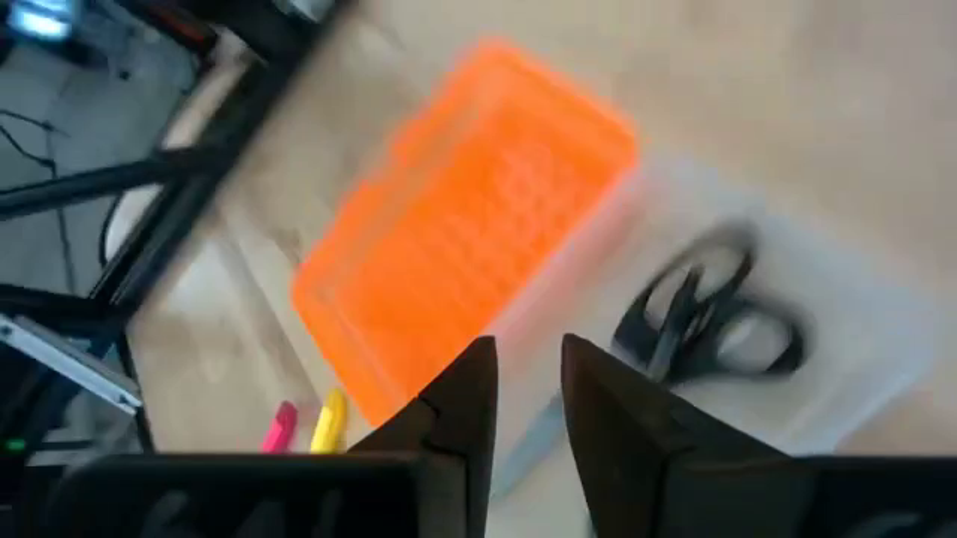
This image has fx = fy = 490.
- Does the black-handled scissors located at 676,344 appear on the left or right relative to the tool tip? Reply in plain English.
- To center on the black-handled scissors located at 676,344, the arm must translate right.
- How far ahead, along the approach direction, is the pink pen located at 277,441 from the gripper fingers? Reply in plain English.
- The fingertips would come level with the pink pen located at 277,441 after a forward move of 18.5 centimetres.
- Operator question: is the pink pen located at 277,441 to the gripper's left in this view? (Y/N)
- Y
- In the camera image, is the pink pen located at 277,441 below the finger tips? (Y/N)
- Y.
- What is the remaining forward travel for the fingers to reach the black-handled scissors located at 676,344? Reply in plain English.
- The along-axis distance from the fingertips to the black-handled scissors located at 676,344 works out to 10.1 centimetres.
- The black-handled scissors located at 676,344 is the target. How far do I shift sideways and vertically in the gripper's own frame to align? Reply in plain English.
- Aligning the claw with the black-handled scissors located at 676,344 in the gripper frame takes 7.9 centimetres to the right and 5.4 centimetres down.
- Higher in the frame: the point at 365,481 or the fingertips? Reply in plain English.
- In the frame, the fingertips appear higher than the point at 365,481.
